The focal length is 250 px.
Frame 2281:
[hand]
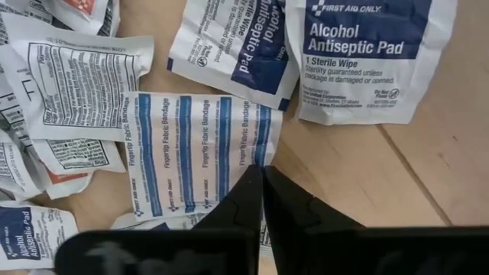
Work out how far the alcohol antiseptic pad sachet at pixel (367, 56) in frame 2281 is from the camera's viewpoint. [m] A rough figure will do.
0.08
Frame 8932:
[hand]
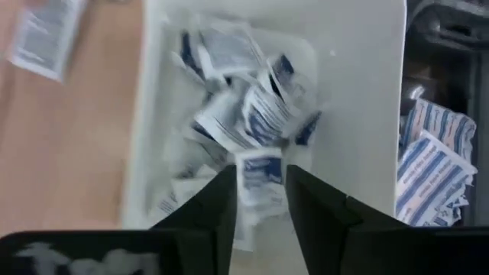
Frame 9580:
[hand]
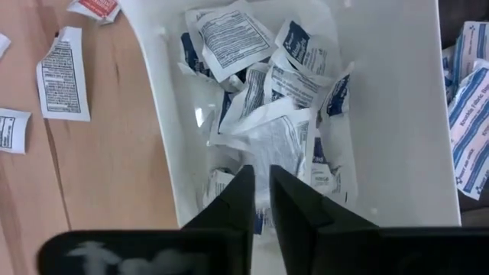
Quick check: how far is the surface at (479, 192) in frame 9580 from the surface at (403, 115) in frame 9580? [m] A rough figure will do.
0.11
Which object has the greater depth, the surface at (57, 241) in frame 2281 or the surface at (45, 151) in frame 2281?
surface at (57, 241) in frame 2281
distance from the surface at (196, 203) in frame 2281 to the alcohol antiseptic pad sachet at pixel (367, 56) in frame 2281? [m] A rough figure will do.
0.09
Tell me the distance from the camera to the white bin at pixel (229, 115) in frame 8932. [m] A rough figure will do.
0.15
